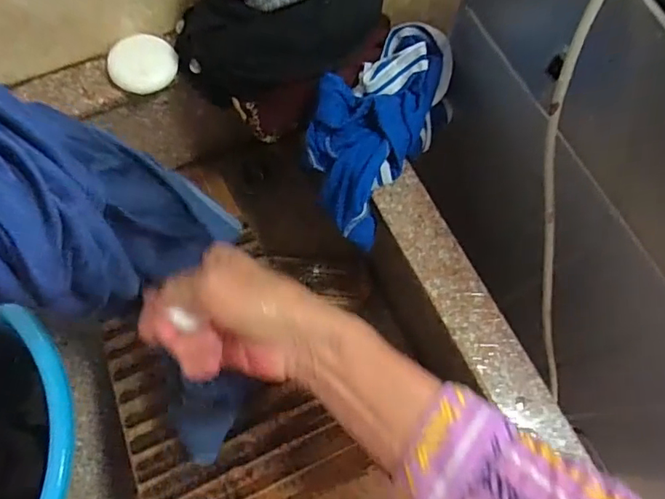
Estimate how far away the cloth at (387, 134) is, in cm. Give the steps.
Edges: (435, 27), (325, 207)
Real span: about 18.7 cm
Span in the image = sqrt((435 - 325)^2 + (207 - 27)^2) = 211 px
Focal length: about 530 px
Distance from the camera = focal length * real span / span in the image = 530 * 18.7 / 211 = 47.0 cm
